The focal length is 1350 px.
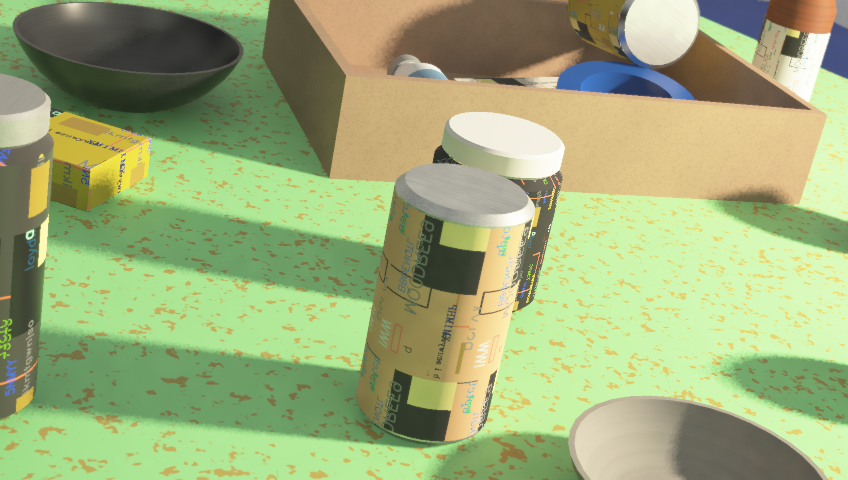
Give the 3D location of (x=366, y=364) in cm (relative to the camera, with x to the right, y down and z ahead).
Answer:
(-2.8, 6.0, 64.7)

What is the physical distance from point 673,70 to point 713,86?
0.073m

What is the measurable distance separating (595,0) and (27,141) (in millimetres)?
680

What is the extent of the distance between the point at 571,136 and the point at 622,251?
10.7cm

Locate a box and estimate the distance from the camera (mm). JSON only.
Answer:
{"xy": [93, 160], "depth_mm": 812}

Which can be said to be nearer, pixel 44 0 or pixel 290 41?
pixel 290 41

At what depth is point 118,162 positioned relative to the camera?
83.0cm

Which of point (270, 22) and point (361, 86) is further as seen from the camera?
point (270, 22)

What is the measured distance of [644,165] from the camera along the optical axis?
99.6cm

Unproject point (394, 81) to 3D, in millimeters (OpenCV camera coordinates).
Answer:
(-20, -107, 910)

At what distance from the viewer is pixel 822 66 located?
15.069 ft

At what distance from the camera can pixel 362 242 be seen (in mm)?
842

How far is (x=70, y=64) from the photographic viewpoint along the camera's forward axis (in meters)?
0.916

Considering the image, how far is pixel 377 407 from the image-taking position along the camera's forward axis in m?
0.642

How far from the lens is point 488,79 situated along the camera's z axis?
1161 mm

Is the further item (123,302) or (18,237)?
(123,302)

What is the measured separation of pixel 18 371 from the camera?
589 mm

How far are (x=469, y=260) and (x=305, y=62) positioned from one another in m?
0.442
